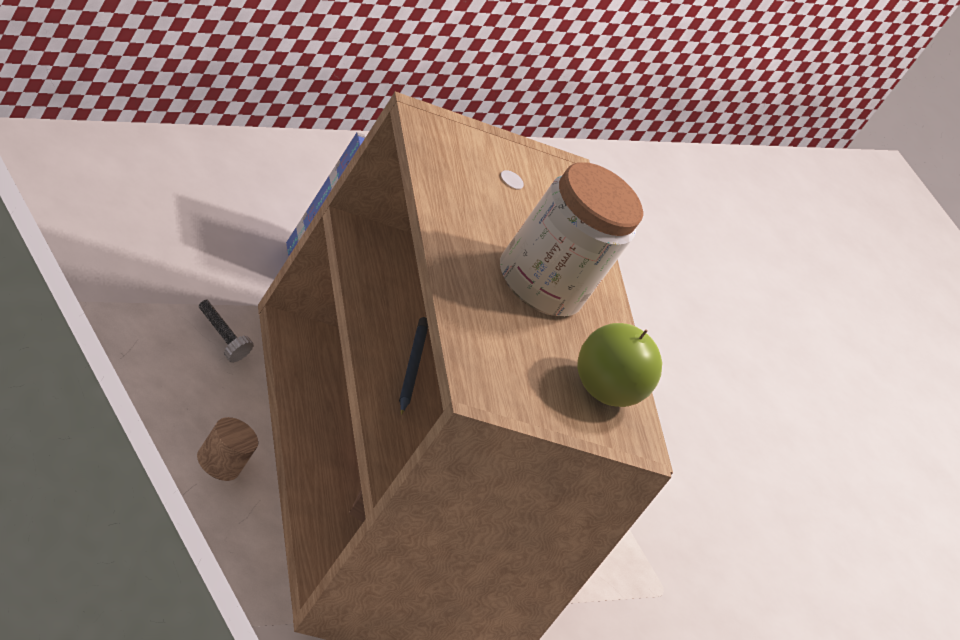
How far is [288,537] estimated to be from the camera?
2368 mm

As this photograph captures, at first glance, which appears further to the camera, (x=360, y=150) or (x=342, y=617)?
(x=360, y=150)

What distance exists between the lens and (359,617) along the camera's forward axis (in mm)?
2295

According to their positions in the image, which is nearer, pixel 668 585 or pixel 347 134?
pixel 668 585

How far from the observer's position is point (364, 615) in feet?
7.527

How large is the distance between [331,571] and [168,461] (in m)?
0.207

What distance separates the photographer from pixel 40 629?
2.068 m

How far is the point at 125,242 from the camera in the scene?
8.407 ft

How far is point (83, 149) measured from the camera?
8.641 feet

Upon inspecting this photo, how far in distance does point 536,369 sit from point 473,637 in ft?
0.869

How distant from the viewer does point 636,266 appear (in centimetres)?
300.3

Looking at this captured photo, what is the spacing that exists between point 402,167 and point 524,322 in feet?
0.657

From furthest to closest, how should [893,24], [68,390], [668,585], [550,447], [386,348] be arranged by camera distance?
[893,24] > [668,585] > [386,348] > [550,447] > [68,390]

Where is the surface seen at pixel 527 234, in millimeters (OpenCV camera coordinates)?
(41, -74, 2279)

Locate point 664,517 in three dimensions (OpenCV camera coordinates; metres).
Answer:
(0.189, 0.202, 2.690)

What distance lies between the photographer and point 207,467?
2.382 meters

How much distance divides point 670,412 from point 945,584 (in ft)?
1.173

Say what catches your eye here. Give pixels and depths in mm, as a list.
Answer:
- pen [413,364]: 2377 mm
- jar [571,239]: 2248 mm
